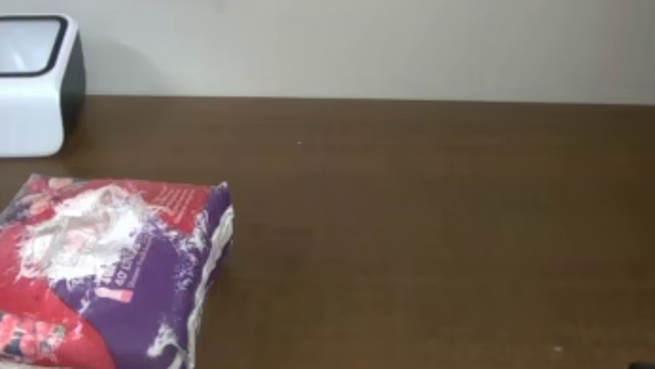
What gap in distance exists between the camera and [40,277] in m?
0.278

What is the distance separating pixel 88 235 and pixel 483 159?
33.5 centimetres

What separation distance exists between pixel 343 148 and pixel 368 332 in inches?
8.61

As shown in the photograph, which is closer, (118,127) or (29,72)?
(29,72)

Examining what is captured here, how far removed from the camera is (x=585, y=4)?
1.887 feet

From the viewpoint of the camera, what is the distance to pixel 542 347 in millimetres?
340

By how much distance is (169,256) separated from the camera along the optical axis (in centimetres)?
30.1

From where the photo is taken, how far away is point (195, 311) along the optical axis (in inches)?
11.84

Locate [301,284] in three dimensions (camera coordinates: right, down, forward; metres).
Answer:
(-0.016, 0.061, 0.377)

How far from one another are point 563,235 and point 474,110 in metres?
0.207

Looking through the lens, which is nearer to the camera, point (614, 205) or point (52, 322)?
point (52, 322)

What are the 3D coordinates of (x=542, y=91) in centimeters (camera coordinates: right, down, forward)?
(21.4, -9.3, 62.3)

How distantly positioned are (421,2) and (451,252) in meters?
0.268

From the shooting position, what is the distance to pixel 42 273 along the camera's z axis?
28.0 centimetres

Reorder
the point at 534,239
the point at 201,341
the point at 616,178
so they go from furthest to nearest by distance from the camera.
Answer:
the point at 616,178, the point at 534,239, the point at 201,341

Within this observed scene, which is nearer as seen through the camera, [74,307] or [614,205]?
[74,307]

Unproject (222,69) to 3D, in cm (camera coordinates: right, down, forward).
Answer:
(-10.5, -11.5, 60.7)

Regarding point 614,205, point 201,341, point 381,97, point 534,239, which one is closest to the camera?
point 201,341

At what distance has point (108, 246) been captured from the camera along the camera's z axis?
0.978 ft

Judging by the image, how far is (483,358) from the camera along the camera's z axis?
0.331 m

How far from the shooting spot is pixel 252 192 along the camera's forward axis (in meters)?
0.466

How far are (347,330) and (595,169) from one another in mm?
285

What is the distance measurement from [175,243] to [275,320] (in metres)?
0.079
